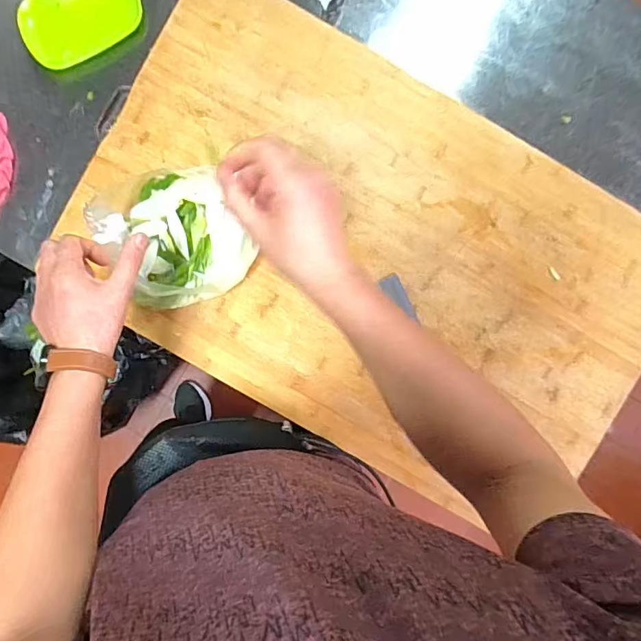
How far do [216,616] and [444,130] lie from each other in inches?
27.06

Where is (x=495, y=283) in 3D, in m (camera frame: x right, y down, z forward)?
(0.255, -0.050, 0.737)

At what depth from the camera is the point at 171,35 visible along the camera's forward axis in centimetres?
70.9

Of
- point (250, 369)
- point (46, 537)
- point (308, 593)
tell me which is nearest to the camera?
point (308, 593)

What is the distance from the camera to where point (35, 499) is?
36.9cm

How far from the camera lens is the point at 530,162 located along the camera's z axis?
2.482 feet

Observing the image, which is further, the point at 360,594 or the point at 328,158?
the point at 328,158

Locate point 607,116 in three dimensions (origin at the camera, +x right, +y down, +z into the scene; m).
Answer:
(0.429, -0.303, 0.794)

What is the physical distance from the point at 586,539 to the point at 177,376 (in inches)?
51.42

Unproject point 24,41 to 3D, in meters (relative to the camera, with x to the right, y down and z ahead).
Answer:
(-0.429, -0.398, 0.697)

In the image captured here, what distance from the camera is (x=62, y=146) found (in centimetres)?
70.4

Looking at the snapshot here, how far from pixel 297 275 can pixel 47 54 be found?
22.55 inches

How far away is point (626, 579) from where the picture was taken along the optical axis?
0.27m

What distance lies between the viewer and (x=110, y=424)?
43.47 inches

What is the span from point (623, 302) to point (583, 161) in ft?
0.73

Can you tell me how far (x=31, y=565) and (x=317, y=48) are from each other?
0.73m

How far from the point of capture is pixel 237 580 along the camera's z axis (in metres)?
0.30

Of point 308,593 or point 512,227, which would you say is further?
point 512,227

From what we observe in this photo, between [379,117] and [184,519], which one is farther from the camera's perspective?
[379,117]

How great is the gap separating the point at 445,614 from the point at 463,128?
2.183ft

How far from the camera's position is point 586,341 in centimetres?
74.3

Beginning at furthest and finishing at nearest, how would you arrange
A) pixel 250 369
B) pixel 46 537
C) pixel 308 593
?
pixel 250 369, pixel 46 537, pixel 308 593

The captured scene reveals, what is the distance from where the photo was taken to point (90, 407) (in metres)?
0.43
